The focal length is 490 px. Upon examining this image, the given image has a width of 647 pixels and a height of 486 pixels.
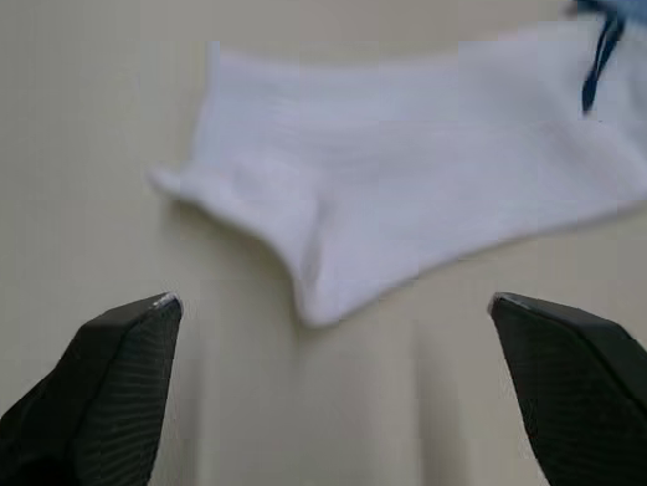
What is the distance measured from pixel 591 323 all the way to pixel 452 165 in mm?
111

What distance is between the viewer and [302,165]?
0.162 m

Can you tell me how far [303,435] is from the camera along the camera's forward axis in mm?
135

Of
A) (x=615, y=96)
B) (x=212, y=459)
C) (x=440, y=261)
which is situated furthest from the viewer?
(x=615, y=96)

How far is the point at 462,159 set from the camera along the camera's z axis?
18.2 centimetres

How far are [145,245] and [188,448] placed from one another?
2.34 inches

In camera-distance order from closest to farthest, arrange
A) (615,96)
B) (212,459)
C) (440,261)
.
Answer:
(212,459), (440,261), (615,96)

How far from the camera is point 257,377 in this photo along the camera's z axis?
0.136m

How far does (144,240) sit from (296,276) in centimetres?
4.7

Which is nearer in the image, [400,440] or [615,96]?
[400,440]

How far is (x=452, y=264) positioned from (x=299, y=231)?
5.3 centimetres

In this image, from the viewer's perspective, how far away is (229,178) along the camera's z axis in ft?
0.495

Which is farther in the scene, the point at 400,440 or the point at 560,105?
the point at 560,105

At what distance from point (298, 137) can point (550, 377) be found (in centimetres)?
11.3

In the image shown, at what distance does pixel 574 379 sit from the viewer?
0.241ft

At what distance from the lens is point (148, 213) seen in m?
0.147

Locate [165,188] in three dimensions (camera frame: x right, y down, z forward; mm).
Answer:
(-49, -17, 149)

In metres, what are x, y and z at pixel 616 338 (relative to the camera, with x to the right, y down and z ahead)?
(0.043, 0.014, 0.073)

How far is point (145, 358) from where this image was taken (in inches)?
3.13

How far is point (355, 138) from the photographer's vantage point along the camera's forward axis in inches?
6.72

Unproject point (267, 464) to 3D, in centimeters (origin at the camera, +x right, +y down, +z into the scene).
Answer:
(-1.5, 6.0, 13.0)

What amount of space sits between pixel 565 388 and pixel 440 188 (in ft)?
0.351

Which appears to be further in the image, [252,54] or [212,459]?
[252,54]
